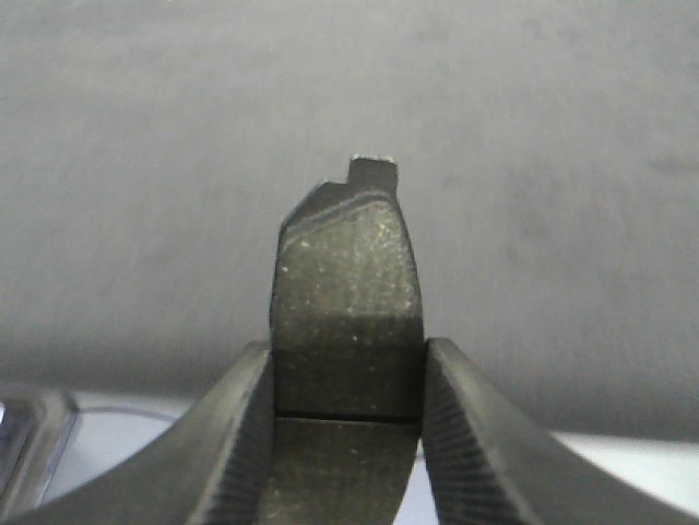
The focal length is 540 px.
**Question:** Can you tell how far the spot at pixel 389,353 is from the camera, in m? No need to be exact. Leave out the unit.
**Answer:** 0.12

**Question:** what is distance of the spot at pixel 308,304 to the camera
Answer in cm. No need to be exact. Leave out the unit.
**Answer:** 12

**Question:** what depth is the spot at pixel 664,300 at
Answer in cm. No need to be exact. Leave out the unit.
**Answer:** 37

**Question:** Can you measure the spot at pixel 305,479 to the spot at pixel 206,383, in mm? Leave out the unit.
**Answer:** 259

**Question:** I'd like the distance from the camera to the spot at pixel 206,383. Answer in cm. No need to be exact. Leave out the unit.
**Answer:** 36

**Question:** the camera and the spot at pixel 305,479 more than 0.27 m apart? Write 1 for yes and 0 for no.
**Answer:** 0

